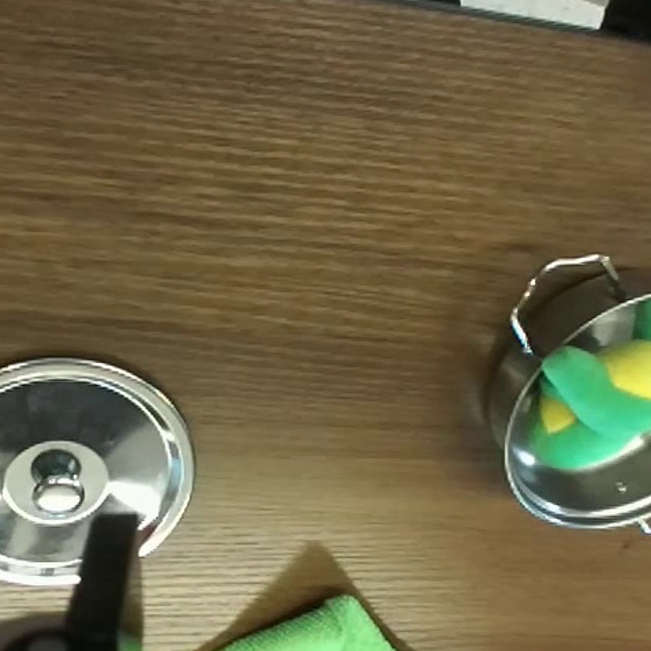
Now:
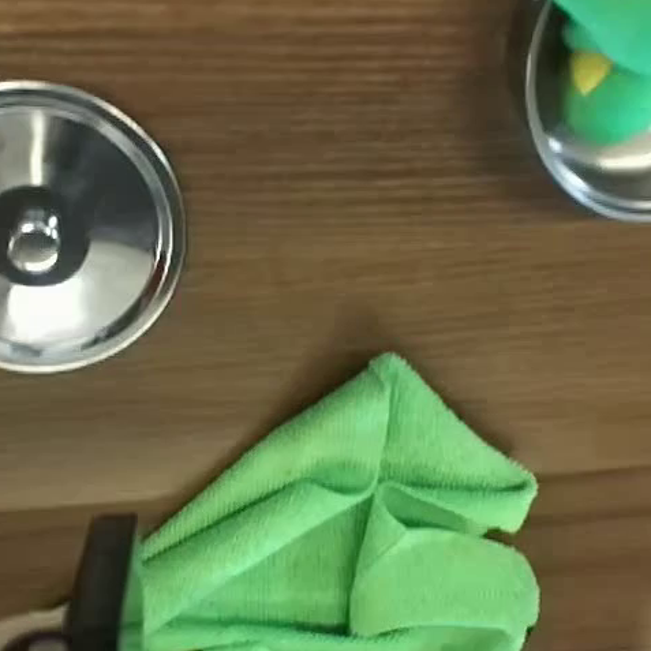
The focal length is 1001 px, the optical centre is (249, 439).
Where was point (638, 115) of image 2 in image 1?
[587, 456]
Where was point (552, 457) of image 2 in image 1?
out of view
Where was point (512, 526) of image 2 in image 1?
out of view
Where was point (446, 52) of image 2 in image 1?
[438, 370]
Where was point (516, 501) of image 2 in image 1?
out of view
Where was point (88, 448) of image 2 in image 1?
hidden
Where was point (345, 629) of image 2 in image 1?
out of view
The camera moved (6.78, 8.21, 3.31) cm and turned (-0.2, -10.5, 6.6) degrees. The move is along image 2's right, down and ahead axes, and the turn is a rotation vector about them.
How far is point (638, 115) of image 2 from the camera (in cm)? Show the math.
Same point in image 1: (587, 456)
Lens distortion: small
Without the rotation = (587, 456) rotated by (0.2, 10.5, -6.6) degrees = (807, 400)
Disparity in y = 400 - 115 = 285 px
Pixels from centre = 400 - 439 = -39 px
Depth = (focal length × move down - pixels from centre × move ahead) / disparity = (1001 × 8.21 - (-39) × 3.31) / 285 = (8218.21 - (-129.09)) / 285 = 8347.3 / 285 = 29.3 cm
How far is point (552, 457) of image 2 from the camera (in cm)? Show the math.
Same point in image 1: out of view, so can't triangulate
Depth by eye ≈ 39.9 cm
